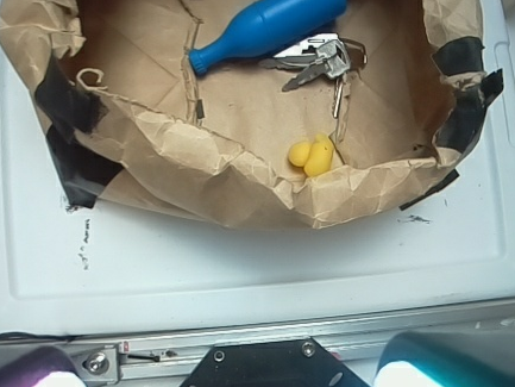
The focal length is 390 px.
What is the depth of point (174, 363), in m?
0.273
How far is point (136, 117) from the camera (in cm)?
16.1
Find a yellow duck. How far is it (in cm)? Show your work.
Location: (309, 156)
Opposite edges: (293, 165), (334, 147)
Span in pixels = sqrt((334 - 293)^2 + (165 - 147)^2) = 45 px
Physical span: about 2.9 cm
Distance = focal length * physical span / span in pixels = 390 * 2.9 / 45 = 25.1 cm
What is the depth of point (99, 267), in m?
0.279
